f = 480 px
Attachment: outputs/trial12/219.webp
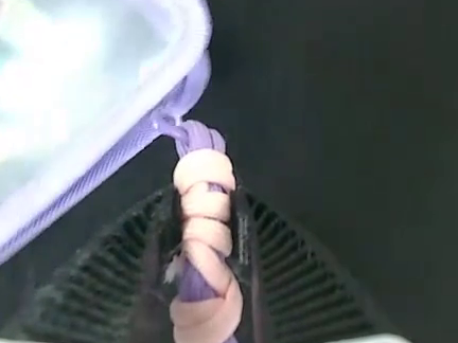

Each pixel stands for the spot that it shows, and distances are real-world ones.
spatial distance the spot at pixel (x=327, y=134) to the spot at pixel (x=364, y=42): 52 mm
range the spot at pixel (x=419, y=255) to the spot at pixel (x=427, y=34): 122 mm
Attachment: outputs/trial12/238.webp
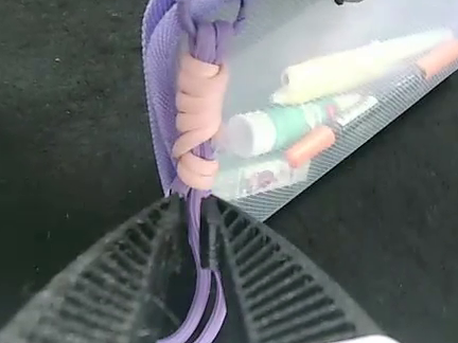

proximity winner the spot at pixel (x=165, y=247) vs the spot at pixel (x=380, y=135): the spot at pixel (x=165, y=247)
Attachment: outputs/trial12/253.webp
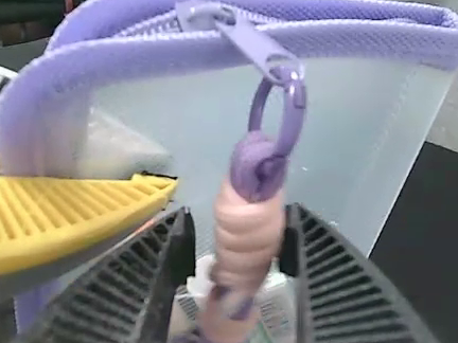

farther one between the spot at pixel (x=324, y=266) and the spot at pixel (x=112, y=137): the spot at pixel (x=112, y=137)
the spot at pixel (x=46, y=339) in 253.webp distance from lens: 87 mm
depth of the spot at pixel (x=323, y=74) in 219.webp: 248 mm
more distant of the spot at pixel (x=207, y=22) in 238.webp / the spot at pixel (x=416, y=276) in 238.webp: the spot at pixel (x=416, y=276) in 238.webp
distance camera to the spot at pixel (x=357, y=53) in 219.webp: 249 mm
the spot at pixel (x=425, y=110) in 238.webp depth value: 290 mm
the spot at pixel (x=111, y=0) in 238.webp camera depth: 260 mm
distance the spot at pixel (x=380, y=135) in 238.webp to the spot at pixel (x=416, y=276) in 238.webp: 78 mm
